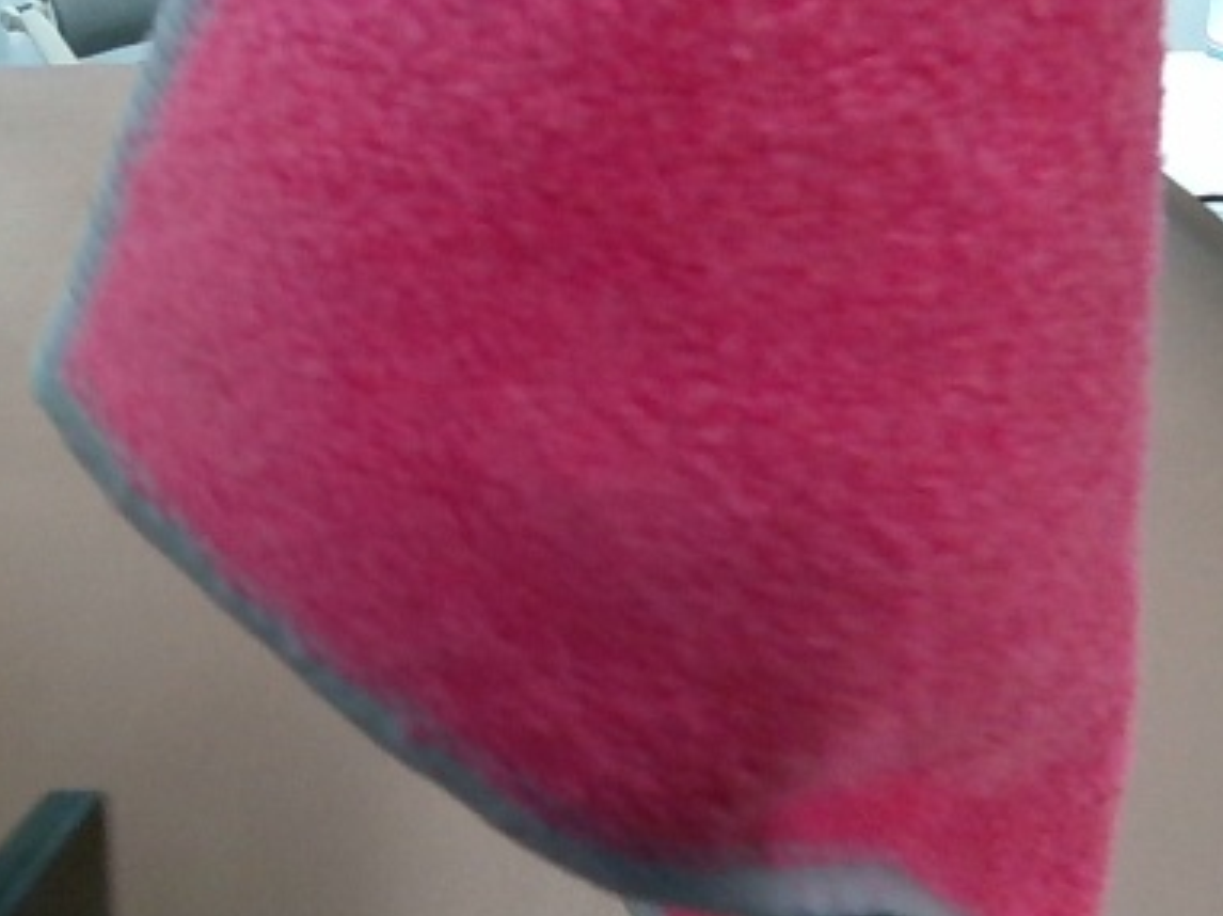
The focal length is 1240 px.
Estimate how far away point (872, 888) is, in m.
0.119
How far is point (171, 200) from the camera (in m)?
0.111
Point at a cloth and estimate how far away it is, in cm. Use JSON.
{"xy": [683, 248], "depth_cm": 10.2}
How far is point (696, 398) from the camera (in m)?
0.104
